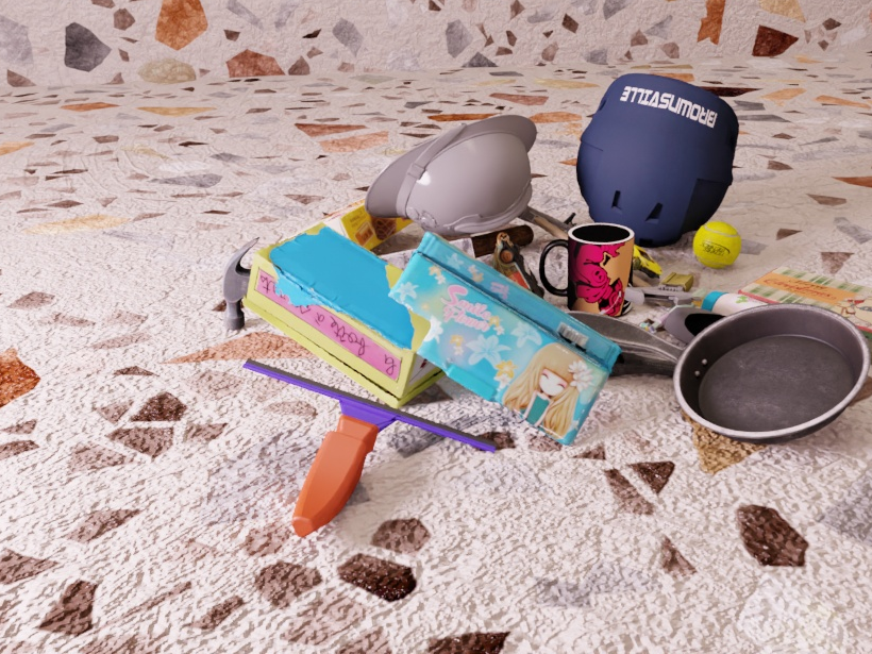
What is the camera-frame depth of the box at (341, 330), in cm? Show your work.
Edges: (252, 266), (417, 395)
Physical span across the line of sight ≈ 22.6 cm
Span in the image = sqrt((417 - 252)^2 + (395 - 266)^2) = 209 px
Focal length ≈ 980 px
Distance = focal length * physical span / span in the image = 980 * 22.6 / 209 = 106.0 cm
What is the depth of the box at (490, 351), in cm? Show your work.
Edges: (396, 281), (597, 400)
Physical span across the line of sight ≈ 23.2 cm
Span in the image = sqrt((597 - 396)^2 + (400 - 281)^2) = 234 px
Distance = focal length * physical span / span in the image = 980 * 23.2 / 234 = 97.2 cm
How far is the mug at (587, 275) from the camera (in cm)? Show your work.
Edges: (539, 269), (631, 269)
Physical span across the line of sight ≈ 11.6 cm
Span in the image = 631 - 539 = 92 px
Distance = focal length * physical span / span in the image = 980 * 11.6 / 92 = 123.6 cm
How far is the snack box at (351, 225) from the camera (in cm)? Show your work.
Edges: (305, 232), (410, 221)
Physical span across the line of sight ≈ 15.3 cm
Span in the image = sqrt((410 - 305)^2 + (232 - 221)^2) = 106 px
Distance = focal length * physical span / span in the image = 980 * 15.3 / 106 = 141.5 cm
